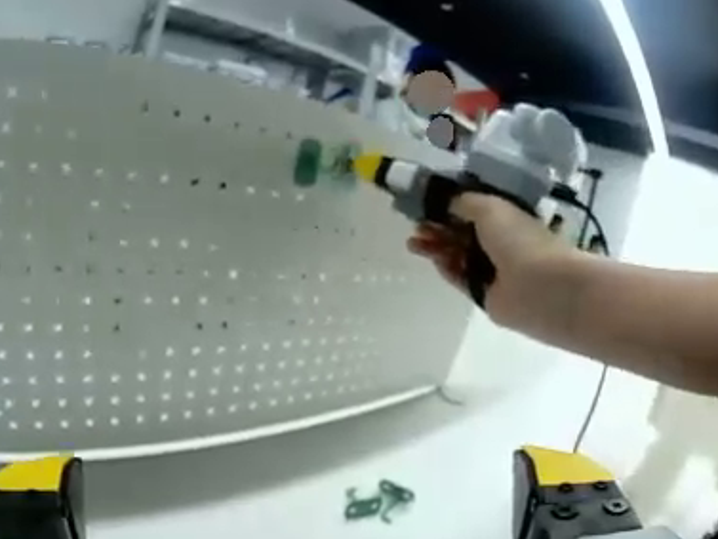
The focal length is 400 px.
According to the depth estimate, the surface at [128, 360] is 30.8 centimeters from the camera.
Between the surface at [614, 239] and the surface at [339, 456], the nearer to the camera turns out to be the surface at [339, 456].
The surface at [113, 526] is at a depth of 24.9 centimeters.
